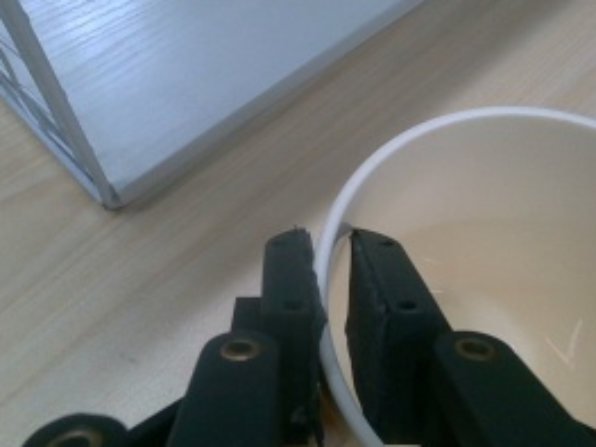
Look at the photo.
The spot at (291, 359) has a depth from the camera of 79 mm.
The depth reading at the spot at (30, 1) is 233 mm.
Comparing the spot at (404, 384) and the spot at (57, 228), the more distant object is the spot at (57, 228).
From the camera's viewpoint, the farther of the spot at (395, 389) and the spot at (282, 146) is the spot at (282, 146).
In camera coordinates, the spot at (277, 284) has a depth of 88 mm.
